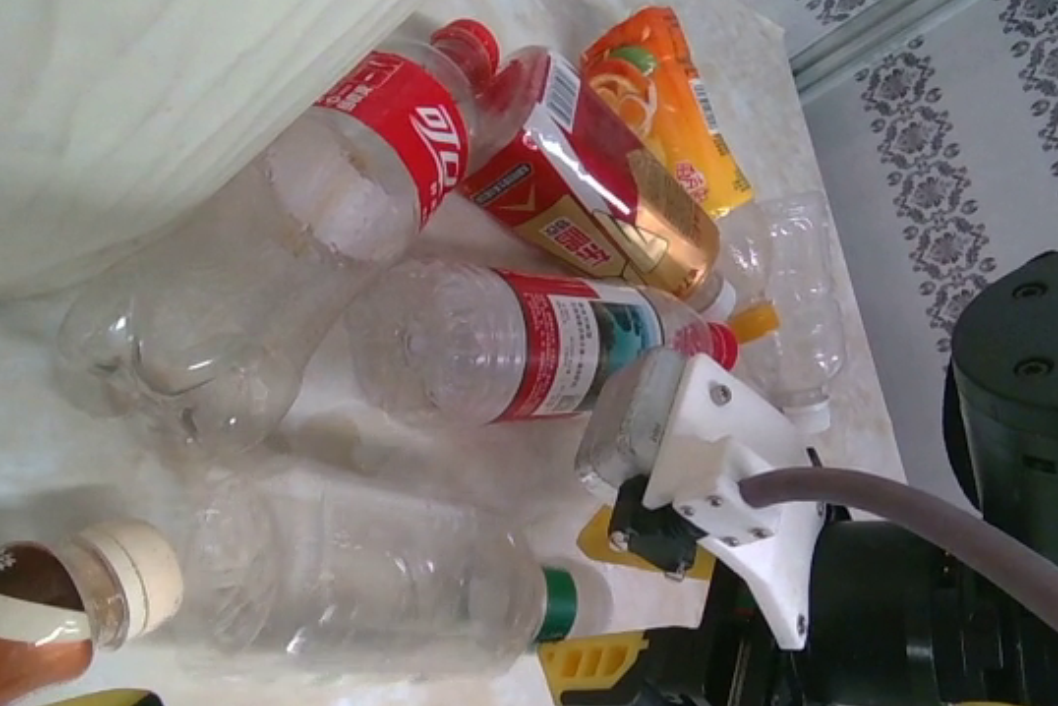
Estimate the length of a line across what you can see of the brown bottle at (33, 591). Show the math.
Physical size ≈ 3.6 cm
Opposite edges: (13, 542), (69, 679)
Size in the image = √((69 − 13)² + (679 − 542)²) = 148 px
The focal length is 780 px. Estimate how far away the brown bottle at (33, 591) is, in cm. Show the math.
Depth = focal length × physical size / size in the image = 780 × 3.6 / 148 = 19.0 cm
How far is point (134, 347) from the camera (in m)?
0.205
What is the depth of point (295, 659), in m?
0.258
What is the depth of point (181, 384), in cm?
20.6
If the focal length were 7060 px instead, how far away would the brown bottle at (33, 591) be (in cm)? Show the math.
Depth = focal length × physical size / size in the image = 7060 × 3.6 / 148 = 171.7 cm
